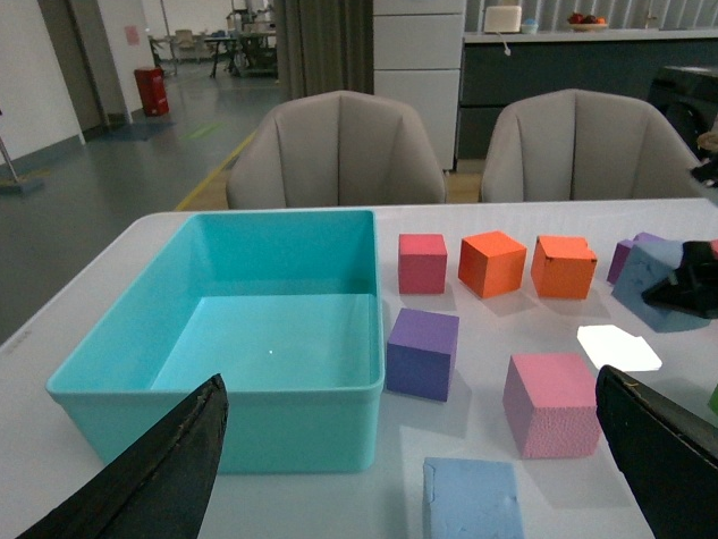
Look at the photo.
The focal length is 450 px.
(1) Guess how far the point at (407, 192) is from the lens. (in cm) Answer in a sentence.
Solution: The picture puts the point at (407, 192) at a depth of 99.0 centimetres.
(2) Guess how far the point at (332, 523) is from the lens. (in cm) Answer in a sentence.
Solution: The picture puts the point at (332, 523) at a depth of 33.1 centimetres.
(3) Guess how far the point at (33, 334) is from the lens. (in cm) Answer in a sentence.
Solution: The picture puts the point at (33, 334) at a depth of 54.8 centimetres.
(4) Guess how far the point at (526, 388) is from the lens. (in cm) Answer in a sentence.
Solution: The picture puts the point at (526, 388) at a depth of 35.5 centimetres.
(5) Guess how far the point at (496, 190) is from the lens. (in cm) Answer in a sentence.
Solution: The picture puts the point at (496, 190) at a depth of 96.7 centimetres.
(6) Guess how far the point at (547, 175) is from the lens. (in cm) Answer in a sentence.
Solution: The picture puts the point at (547, 175) at a depth of 104.5 centimetres.
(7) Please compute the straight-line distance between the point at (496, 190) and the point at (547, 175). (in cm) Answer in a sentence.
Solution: As the crow flies, the point at (496, 190) to the point at (547, 175) is 16.9 centimetres.
